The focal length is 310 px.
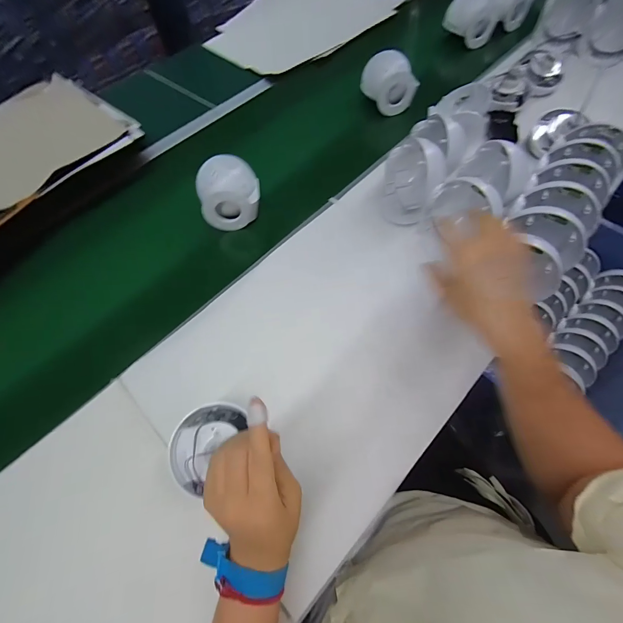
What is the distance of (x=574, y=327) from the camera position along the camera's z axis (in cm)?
73.1

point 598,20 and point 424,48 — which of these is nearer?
point 598,20

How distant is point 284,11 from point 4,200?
98.3cm

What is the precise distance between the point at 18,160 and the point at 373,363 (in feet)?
3.182

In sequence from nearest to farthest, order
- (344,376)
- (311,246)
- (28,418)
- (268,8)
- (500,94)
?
(344,376) < (311,246) < (28,418) < (500,94) < (268,8)

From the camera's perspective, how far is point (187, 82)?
1.065 meters

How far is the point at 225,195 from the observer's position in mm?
539

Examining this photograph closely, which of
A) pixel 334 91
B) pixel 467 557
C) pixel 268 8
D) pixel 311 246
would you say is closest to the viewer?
pixel 467 557

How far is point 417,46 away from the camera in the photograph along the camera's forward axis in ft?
3.657

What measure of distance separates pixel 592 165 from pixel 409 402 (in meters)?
0.440

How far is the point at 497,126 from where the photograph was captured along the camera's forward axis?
67.0cm

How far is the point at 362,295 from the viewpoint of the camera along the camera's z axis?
505 mm

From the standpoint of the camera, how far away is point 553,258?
395 millimetres

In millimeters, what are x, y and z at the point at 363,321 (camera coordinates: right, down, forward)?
(83, 17, 497)

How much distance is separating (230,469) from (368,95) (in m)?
0.800

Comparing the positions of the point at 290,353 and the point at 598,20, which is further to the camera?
the point at 598,20

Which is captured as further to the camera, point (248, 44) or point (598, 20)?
point (248, 44)

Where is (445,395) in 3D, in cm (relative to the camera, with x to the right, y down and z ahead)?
(18.6, 11.7, 43.2)

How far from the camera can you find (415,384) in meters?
0.452

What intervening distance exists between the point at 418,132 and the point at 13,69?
1.854 metres

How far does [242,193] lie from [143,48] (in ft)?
5.607

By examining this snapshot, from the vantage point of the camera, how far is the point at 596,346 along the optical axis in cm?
66.7

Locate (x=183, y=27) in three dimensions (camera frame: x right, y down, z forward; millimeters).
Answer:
(-690, -1523, 1660)
